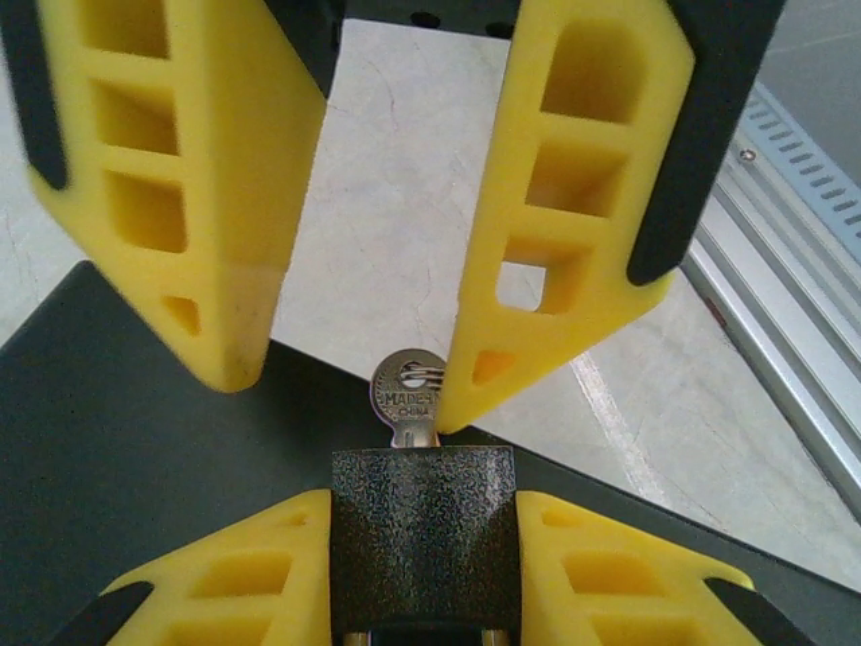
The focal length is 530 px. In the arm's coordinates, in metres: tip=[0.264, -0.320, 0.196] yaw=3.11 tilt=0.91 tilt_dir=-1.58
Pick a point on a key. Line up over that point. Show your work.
Key: pixel (408, 377)
Going straight down, the gripper lands at: (427, 524)
Error right in the image ≈ -0.003 m
Error up in the image ≈ 0.026 m
Image right, in the arm's axes = (cos(yaw), sin(yaw)) = (cos(3.11), sin(3.11)) = (-1.000, 0.032)
Image up, in the arm's axes = (-sin(yaw), cos(yaw)) = (-0.032, -1.000)
Move = error right * image right + error up * image up = -0.003 * (-1.000, 0.032) + 0.026 * (-0.032, -1.000) = (0.002, -0.026) m
Target = tip + move = (0.264, -0.320) + (0.002, -0.026) = (0.266, -0.346) m
Length of the move = sqrt(0.002^2 + (-0.026)^2) = 0.026 m
Lined up to begin with (within 0.02 m)? 0.026 >= 0.02, so no
